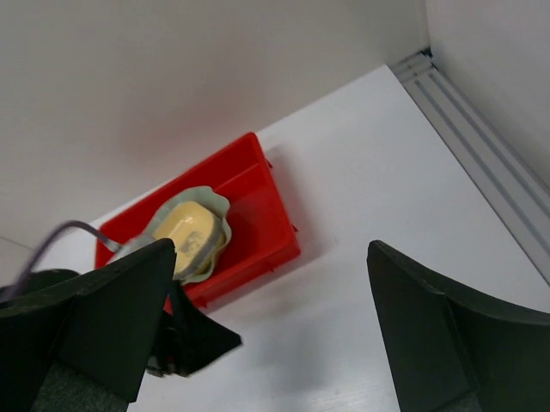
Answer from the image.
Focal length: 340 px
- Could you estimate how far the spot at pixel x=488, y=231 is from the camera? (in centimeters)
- 47.4 centimeters
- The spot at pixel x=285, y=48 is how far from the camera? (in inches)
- 26.0 inches
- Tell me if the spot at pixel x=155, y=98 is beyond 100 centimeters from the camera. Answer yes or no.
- no
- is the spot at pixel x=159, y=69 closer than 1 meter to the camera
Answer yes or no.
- yes
